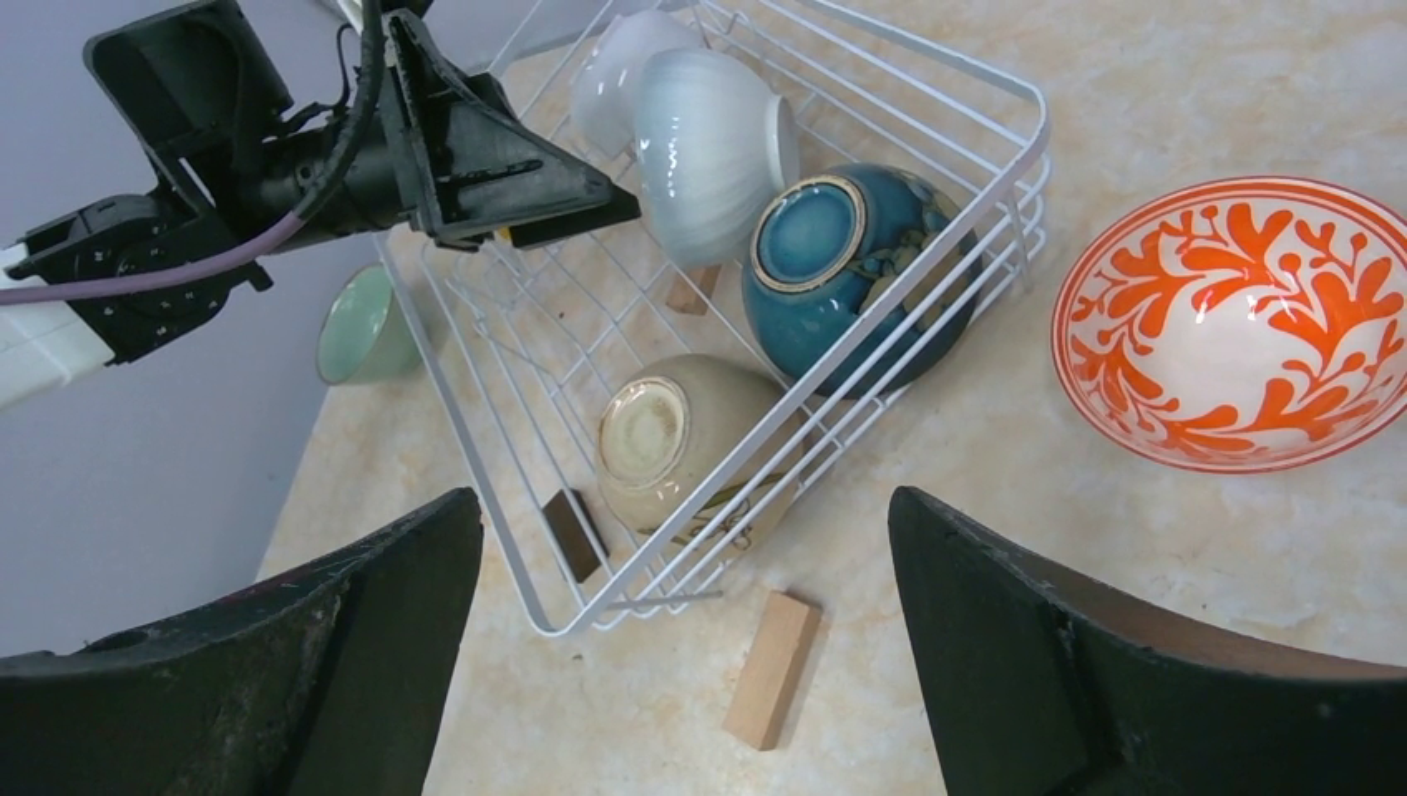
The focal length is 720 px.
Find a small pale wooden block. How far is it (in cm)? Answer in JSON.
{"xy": [769, 679], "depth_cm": 36.1}
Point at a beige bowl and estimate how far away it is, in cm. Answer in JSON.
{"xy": [691, 405], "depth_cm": 35.3}
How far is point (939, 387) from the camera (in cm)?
37.4
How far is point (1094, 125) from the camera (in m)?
0.370
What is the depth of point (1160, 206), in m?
0.281
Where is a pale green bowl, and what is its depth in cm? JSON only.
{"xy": [369, 352], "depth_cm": 61.6}
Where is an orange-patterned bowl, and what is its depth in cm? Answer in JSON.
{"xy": [1228, 327], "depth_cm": 29.3}
